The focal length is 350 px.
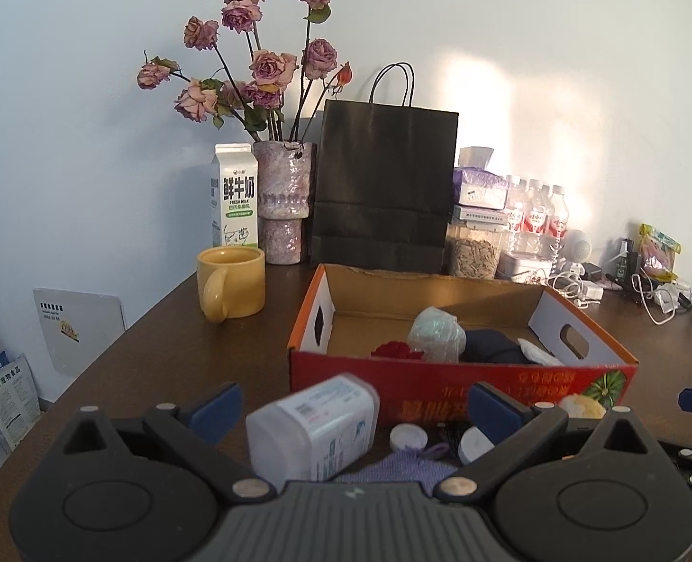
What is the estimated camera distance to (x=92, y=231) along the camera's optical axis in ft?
2.551

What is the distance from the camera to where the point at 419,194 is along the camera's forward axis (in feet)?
2.069

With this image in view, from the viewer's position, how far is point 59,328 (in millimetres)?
867

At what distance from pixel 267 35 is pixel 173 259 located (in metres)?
0.570

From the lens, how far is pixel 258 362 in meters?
0.359

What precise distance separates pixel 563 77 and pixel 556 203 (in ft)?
1.056

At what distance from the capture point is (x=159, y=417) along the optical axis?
0.081 meters

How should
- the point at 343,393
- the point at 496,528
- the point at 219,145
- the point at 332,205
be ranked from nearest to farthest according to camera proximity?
the point at 496,528 → the point at 343,393 → the point at 219,145 → the point at 332,205

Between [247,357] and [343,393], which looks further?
[247,357]

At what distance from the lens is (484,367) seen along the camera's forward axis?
246mm

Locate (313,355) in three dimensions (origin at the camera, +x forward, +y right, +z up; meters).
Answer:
(0.252, -0.024, -0.054)

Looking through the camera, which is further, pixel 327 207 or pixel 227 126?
pixel 227 126

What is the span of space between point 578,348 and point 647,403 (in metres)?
0.122

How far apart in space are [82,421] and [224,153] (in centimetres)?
58.1

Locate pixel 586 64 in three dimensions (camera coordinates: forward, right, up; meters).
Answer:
(0.604, 0.591, 0.552)

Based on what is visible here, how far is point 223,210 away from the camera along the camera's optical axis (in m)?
0.579

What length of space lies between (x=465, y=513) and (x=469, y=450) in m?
0.195

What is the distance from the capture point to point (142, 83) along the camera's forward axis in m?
0.491

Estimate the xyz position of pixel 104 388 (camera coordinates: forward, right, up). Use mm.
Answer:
(280, -241, -103)

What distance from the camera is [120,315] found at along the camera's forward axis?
85.1 centimetres

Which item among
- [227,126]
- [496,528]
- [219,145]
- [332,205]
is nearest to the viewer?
[496,528]

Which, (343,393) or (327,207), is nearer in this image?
(343,393)

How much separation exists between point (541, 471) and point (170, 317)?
1.547ft
